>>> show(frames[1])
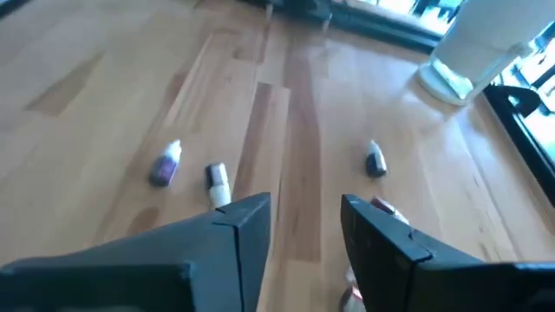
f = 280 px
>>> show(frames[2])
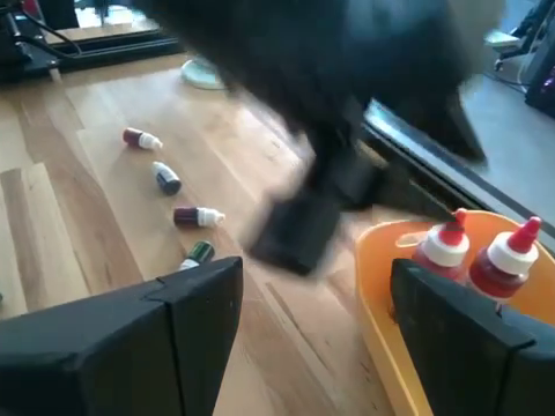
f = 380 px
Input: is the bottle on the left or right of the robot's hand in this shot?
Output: Right
